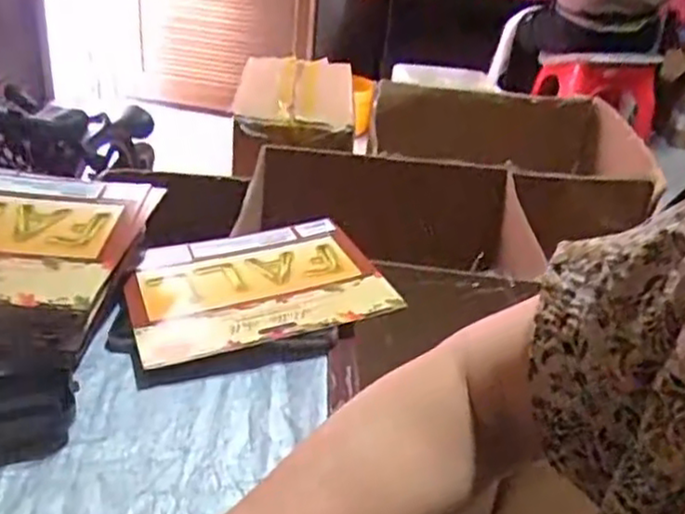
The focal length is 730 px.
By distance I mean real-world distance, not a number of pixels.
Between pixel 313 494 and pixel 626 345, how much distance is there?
15.5 cm

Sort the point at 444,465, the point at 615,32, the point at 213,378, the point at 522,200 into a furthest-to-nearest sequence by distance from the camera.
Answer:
the point at 615,32, the point at 522,200, the point at 213,378, the point at 444,465

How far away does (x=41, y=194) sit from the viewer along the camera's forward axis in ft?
1.92

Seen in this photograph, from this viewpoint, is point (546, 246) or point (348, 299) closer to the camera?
point (348, 299)

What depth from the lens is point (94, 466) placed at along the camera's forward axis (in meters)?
0.42

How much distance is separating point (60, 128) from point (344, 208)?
1.938 feet

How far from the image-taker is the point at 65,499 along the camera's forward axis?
398 millimetres

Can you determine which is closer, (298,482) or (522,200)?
(298,482)

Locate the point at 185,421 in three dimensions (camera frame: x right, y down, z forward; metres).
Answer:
(-0.101, 0.105, 0.460)

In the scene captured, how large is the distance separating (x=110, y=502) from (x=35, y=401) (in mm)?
89

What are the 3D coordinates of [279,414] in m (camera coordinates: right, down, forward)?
(-0.041, 0.102, 0.467)

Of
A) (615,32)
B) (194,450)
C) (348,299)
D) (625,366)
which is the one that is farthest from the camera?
(615,32)

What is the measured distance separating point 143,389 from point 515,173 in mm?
1006

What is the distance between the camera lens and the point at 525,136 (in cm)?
189.4

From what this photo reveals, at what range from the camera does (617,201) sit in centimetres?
138.4

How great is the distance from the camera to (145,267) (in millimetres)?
604

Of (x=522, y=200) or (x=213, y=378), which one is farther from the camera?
(x=522, y=200)

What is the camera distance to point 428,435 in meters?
0.36

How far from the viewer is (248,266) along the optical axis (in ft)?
1.96

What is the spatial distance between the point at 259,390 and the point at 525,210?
0.97m

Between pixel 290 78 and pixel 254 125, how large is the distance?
451 mm

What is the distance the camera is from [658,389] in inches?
11.88

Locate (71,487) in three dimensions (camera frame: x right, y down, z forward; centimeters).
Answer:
(-15.5, 13.1, 40.6)
